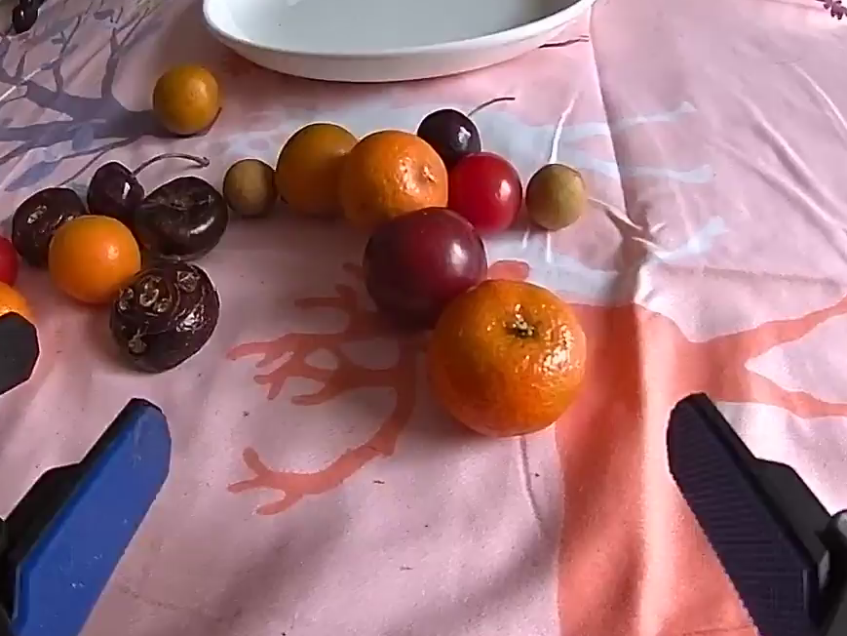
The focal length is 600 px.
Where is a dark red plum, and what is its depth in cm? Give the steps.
Pixel: (425, 265)
Endpoints: (375, 303), (466, 220)
Apparent size = √((466 - 375)² + (303 - 220)²) = 123 px
Real size ≈ 3.9 cm
Depth = focal length × real size / apparent size = 600 × 3.9 / 123 = 19.0 cm
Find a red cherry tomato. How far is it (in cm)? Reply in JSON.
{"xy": [485, 192], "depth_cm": 21.7}
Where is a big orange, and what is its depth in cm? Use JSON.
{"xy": [508, 356], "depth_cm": 15.4}
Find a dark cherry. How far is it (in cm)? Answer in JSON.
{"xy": [449, 137], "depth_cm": 23.6}
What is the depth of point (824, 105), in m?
0.27
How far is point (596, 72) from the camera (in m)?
0.31
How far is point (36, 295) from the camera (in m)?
0.22
